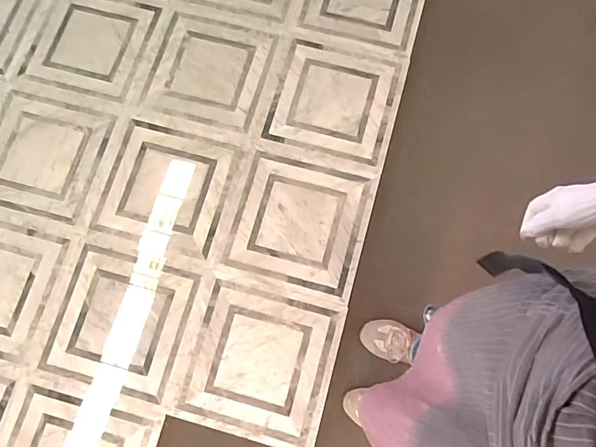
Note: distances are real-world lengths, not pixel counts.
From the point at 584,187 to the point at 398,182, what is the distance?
78.6cm

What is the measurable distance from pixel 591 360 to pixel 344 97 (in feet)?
3.666

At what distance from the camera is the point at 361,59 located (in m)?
1.328

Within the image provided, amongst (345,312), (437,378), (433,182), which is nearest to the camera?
(437,378)

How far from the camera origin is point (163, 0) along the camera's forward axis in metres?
1.449

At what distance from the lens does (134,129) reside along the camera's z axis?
133.7 centimetres

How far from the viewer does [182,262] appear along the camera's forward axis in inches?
49.78

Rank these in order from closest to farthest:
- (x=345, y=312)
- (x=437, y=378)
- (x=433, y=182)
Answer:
(x=437, y=378) → (x=345, y=312) → (x=433, y=182)

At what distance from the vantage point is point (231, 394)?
1188 millimetres

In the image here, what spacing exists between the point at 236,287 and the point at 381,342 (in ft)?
1.377

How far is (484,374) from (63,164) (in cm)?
130.2

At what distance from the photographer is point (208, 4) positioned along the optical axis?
1434mm

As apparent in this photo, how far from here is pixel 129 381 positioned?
1199 millimetres

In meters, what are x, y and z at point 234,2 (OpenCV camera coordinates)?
(-0.201, -0.706, 1.407)

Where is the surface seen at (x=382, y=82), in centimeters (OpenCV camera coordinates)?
(24.9, -41.6, 130.6)

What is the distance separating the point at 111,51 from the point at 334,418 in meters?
1.283

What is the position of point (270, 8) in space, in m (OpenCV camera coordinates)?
(-0.088, -0.675, 1.386)

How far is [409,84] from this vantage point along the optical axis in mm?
1350

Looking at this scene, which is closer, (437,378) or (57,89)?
(437,378)

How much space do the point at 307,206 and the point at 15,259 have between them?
858 millimetres

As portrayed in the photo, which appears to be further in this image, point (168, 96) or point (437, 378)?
point (168, 96)

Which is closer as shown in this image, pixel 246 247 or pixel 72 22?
pixel 246 247

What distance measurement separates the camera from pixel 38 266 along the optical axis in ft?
4.173
